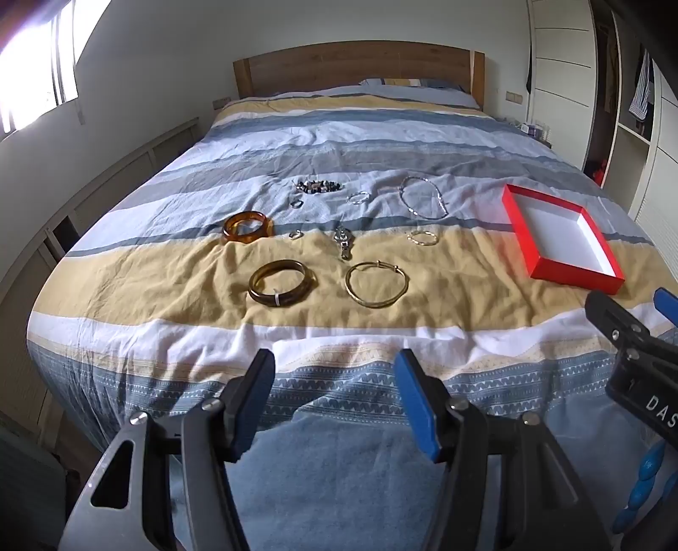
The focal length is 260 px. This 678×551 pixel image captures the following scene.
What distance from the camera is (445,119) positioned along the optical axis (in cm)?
94.4

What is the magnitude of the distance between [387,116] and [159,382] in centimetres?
120.4

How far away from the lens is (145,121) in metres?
1.104

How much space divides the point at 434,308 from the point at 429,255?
8.7 cm

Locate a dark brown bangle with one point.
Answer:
[281, 282]

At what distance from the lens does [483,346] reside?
22.6 cm

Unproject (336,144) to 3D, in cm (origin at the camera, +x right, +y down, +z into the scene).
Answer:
(0.3, -40.1, 66.4)

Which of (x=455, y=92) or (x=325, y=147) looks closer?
(x=325, y=147)

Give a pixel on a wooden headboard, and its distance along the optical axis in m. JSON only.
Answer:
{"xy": [358, 66], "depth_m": 1.338}

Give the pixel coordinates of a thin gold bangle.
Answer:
[376,283]

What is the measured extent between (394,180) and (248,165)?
387 mm

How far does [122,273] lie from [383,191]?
0.495 metres

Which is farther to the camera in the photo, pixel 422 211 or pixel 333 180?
pixel 333 180

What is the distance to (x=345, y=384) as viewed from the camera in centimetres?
18.7

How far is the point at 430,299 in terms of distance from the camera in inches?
10.20

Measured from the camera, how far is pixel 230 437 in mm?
62

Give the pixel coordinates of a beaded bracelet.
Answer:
[318, 187]

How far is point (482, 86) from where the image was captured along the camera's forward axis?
4.184ft

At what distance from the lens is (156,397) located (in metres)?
0.211

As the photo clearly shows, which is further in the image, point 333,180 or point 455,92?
point 455,92

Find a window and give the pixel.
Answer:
(29, 76)

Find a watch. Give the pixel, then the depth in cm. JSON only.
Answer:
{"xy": [343, 242], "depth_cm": 35.1}

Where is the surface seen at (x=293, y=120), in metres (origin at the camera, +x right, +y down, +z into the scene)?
(-0.195, -0.772, 1.033)
